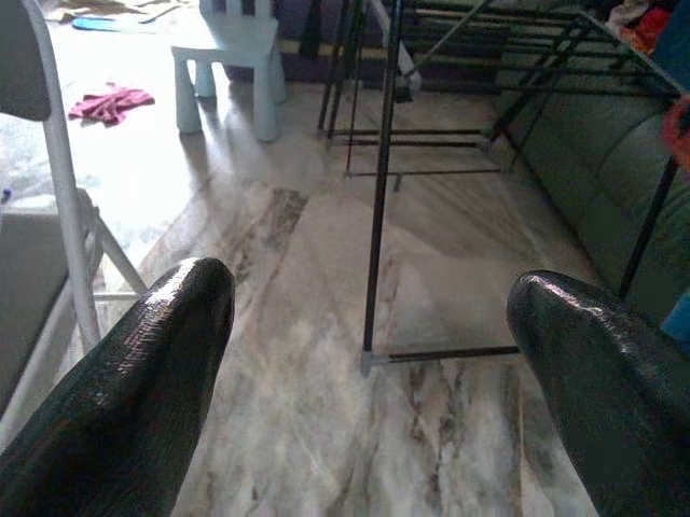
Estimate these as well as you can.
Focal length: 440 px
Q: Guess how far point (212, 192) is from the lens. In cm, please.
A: In camera coordinates, point (212, 192) has a depth of 125.2 cm.
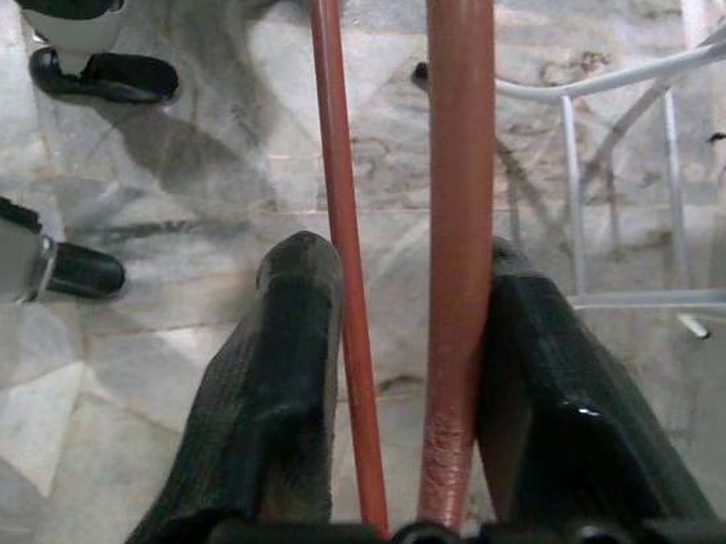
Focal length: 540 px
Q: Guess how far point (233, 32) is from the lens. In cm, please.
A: In camera coordinates, point (233, 32) has a depth of 84.3 cm.
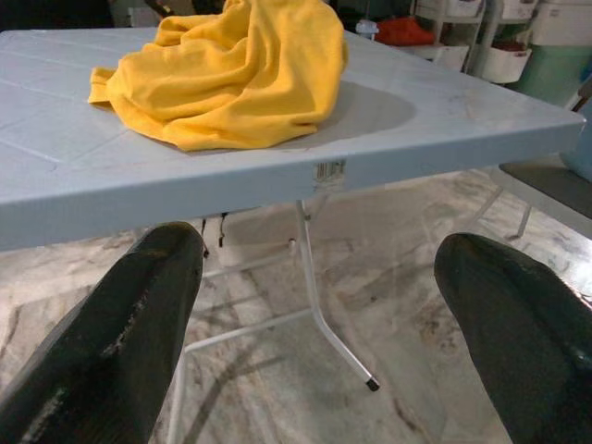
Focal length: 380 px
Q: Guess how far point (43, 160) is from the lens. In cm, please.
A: In camera coordinates, point (43, 160) has a depth of 33.8 cm.
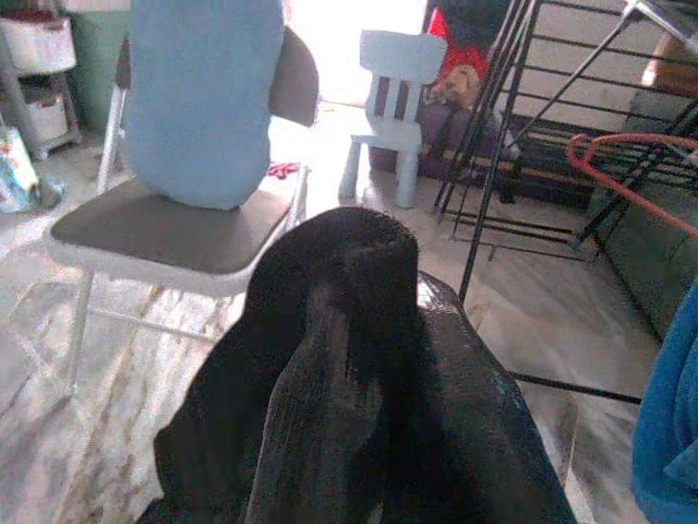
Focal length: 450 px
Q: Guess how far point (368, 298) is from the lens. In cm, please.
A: In camera coordinates, point (368, 298) has a depth of 6.7 cm.
